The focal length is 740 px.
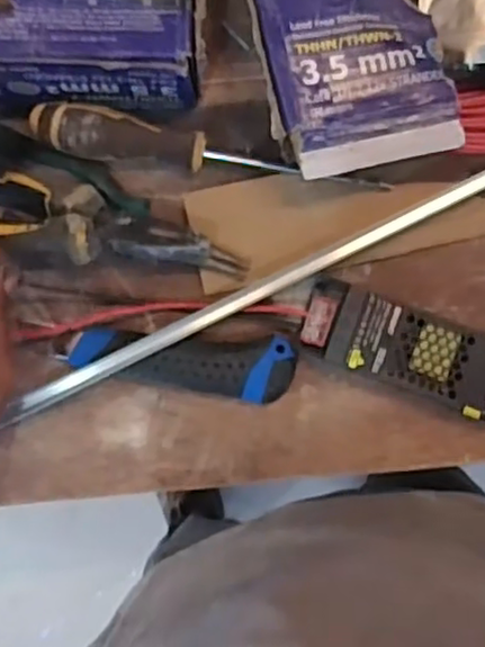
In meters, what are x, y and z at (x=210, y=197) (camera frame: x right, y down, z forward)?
(-0.020, -0.083, 0.482)

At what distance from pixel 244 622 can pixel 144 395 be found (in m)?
0.15

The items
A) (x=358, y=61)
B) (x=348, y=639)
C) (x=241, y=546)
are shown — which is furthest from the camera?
(x=241, y=546)

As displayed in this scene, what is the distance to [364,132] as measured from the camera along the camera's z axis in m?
0.43

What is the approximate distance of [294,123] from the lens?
0.41 meters

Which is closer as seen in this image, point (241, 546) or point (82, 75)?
point (82, 75)

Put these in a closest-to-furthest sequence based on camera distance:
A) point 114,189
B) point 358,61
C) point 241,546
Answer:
point 358,61 → point 114,189 → point 241,546

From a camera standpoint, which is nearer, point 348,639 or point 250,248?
point 348,639

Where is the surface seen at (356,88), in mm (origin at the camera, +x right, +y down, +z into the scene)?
(67, -139, 423)

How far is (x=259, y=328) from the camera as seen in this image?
0.47 metres

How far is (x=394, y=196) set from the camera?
476 millimetres

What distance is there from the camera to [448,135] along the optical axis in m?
0.42

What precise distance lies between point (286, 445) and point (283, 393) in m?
0.04

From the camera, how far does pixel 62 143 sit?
1.510 feet

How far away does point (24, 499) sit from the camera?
48.5cm

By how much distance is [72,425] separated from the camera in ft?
1.57

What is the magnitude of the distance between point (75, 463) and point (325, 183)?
0.24m

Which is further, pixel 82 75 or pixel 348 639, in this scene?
pixel 82 75

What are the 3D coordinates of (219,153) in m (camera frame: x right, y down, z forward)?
(-0.014, -0.112, 0.482)

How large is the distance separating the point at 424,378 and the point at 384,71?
0.19m

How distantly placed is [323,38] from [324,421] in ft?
0.78

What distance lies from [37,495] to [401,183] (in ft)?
0.99

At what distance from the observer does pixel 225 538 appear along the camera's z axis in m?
0.61
